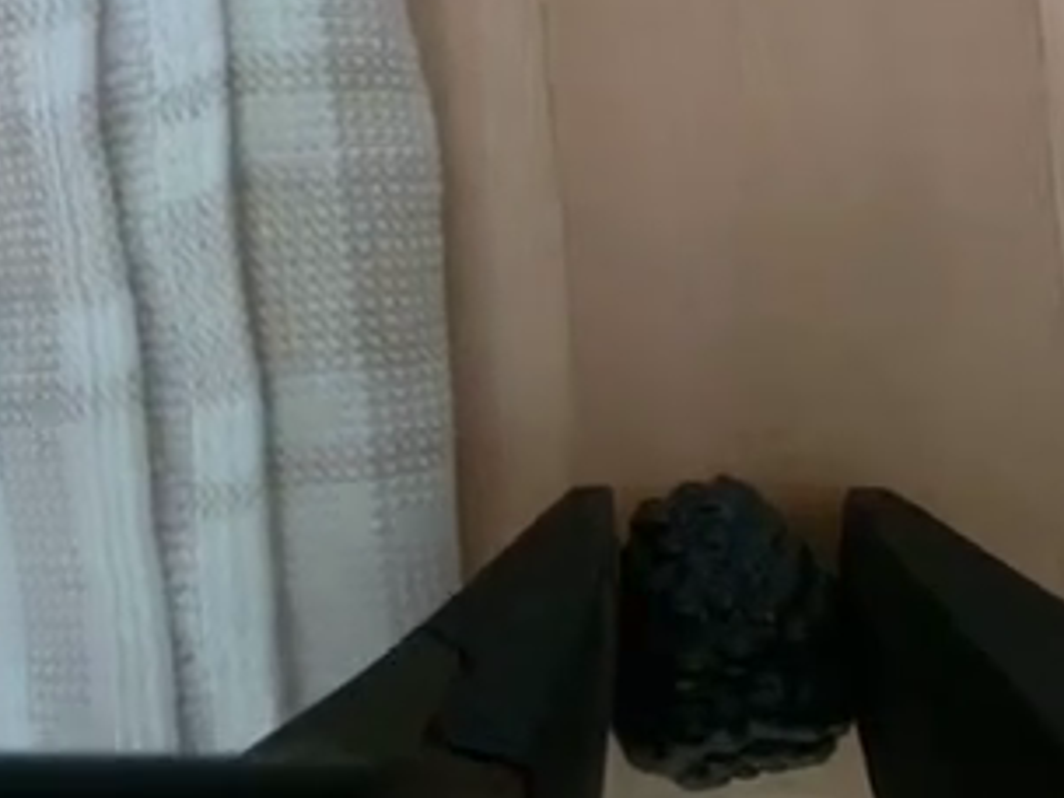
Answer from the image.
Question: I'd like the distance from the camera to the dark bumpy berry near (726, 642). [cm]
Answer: 8.5 cm.

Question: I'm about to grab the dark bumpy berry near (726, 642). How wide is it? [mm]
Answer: 17 mm.

